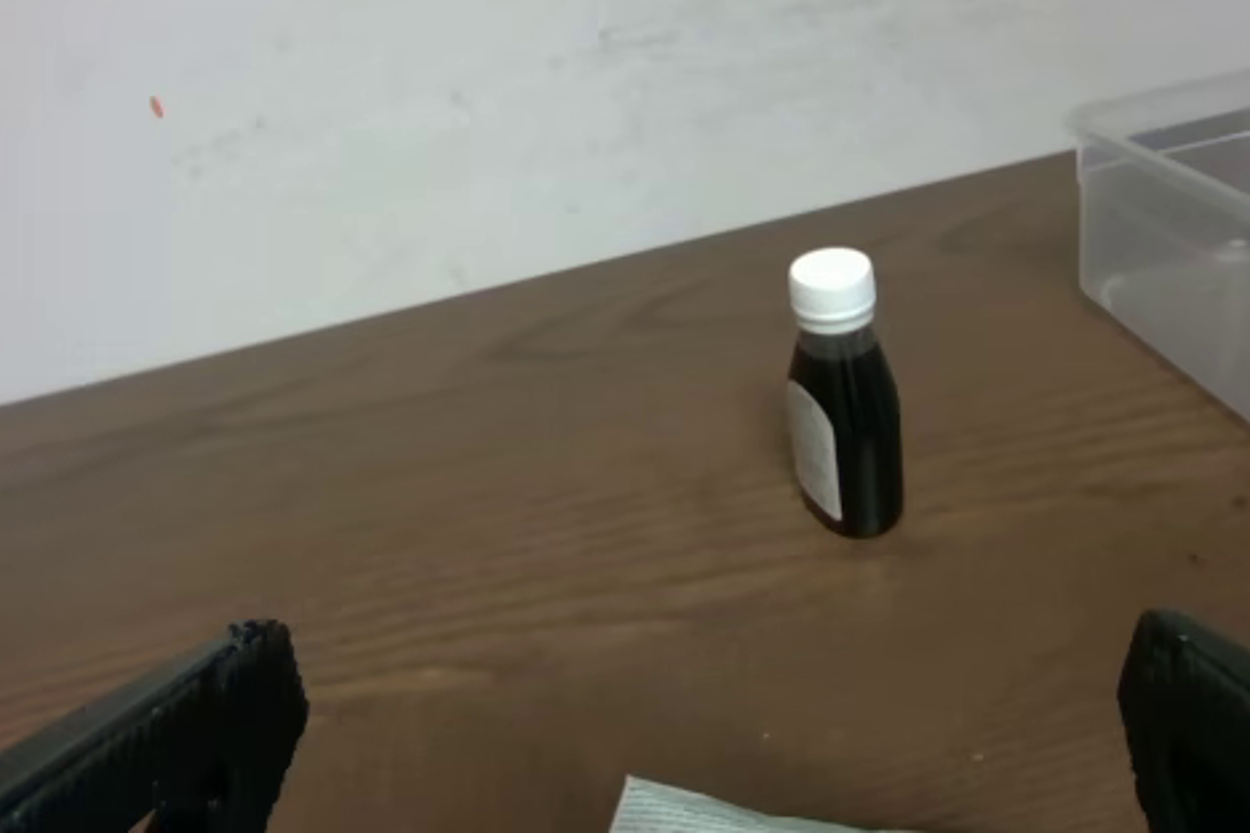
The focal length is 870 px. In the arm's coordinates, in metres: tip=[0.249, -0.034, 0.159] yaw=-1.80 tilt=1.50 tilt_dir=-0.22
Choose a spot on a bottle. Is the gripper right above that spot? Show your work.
Bottle: at (840, 393)
Where the gripper would land: below the picture
Offset right in the picture ≈ 0.040 m
Offset up in the picture ≈ 0.199 m
Picture right, in the arm's axes = (cos(yaw), sin(yaw)) = (cos(-1.80), sin(-1.80)) = (-0.227, -0.974)
Picture up, in the arm's axes = (-sin(yaw), cos(yaw)) = (0.974, -0.227)
Move = offset right * picture right + offset up * picture up = 0.040 * (-0.227, -0.974) + 0.199 * (0.974, -0.227) = (0.185, -0.084) m
New position = tip + move = (0.249, -0.034) + (0.185, -0.084) = (0.434, -0.118) m
Distance to move = sqrt(0.185^2 + (-0.084)^2) = 0.203 m
Lined up (within 0.02 m)? 0.203 >= 0.02, so no
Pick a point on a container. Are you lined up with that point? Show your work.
Container: at (1221, 249)
Where the gripper would land: below the picture
Offset right in the picture ≈ 0.204 m
Offset up in the picture ≈ 0.260 m
Picture right, in the arm's axes = (cos(yaw), sin(yaw)) = (cos(-1.80), sin(-1.80)) = (-0.227, -0.974)
Picture up, in the arm's axes = (-sin(yaw), cos(yaw)) = (0.974, -0.227)
Move = offset right * picture right + offset up * picture up = 0.204 * (-0.227, -0.974) + 0.260 * (0.974, -0.227) = (0.207, -0.258) m
New position = tip + move = (0.249, -0.034) + (0.207, -0.258) = (0.456, -0.292) m
Distance to move = sqrt(0.207^2 + (-0.258)^2) = 0.331 m
Lined up (within 0.02 m)? 0.331 >= 0.02, so no
